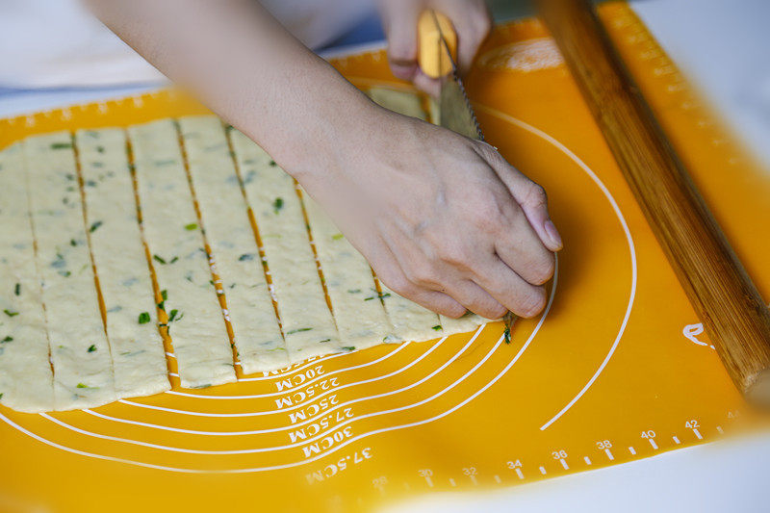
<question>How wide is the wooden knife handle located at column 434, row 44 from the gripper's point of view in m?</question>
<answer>0.022m</answer>
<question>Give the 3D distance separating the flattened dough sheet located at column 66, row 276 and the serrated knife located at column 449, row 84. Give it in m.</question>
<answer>0.237m</answer>
